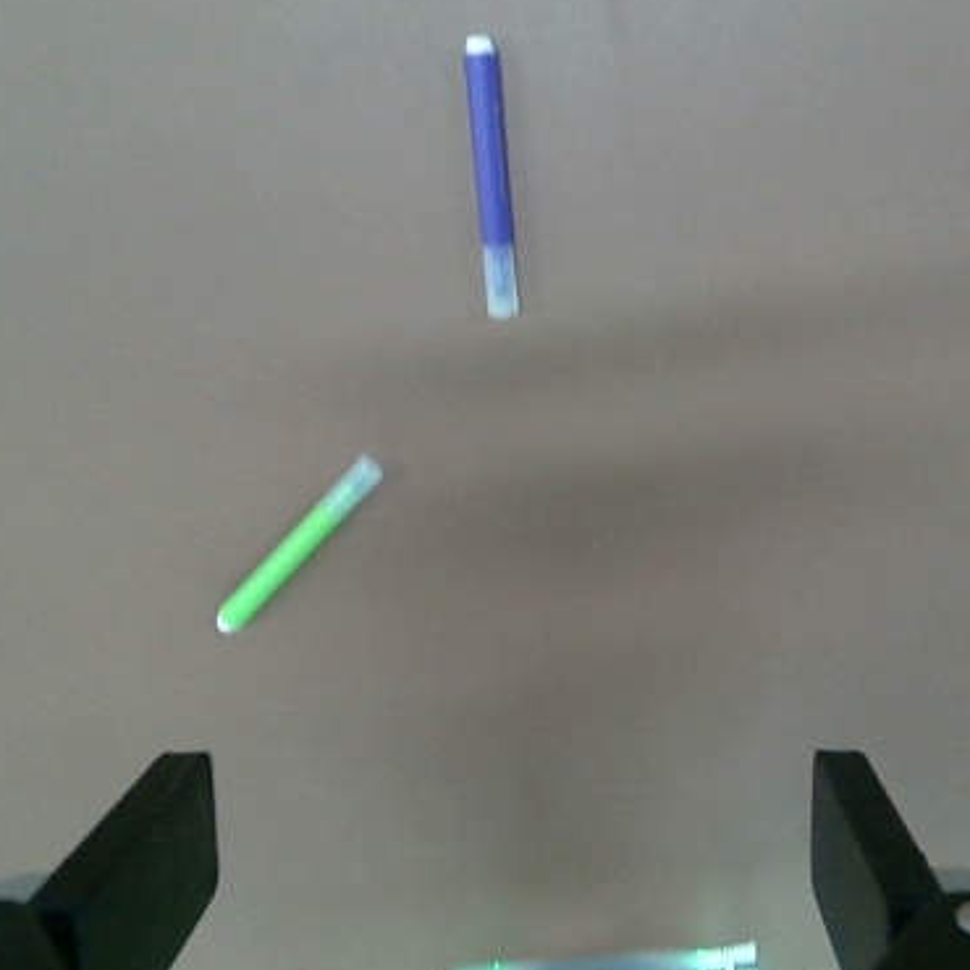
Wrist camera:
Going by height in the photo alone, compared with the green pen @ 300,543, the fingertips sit lower.
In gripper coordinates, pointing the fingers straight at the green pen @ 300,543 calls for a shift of 14.2 centimeters to the left and 5.4 centimeters down.
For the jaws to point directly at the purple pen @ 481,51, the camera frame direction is up.
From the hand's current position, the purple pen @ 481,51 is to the left.
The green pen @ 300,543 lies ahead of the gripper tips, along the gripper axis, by 38.4 centimeters.
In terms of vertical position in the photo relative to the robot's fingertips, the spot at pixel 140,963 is further down.
